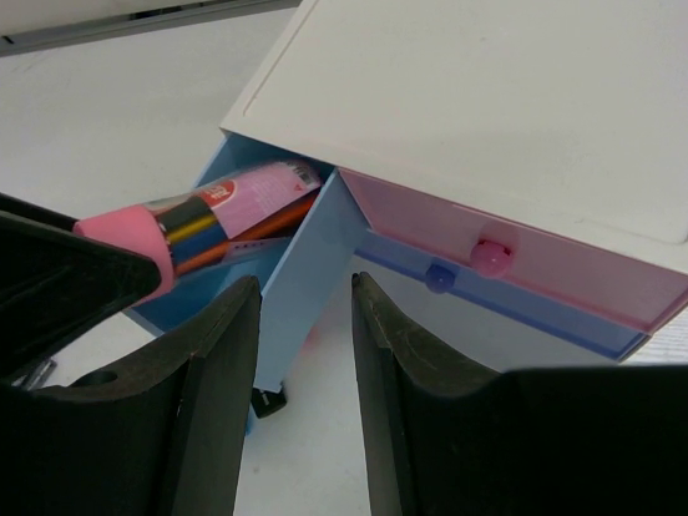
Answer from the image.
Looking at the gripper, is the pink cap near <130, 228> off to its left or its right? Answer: left
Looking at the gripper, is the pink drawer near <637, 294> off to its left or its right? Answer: right
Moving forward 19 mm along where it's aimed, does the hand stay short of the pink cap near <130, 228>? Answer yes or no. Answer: yes
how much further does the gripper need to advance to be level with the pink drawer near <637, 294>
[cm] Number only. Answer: 2.3
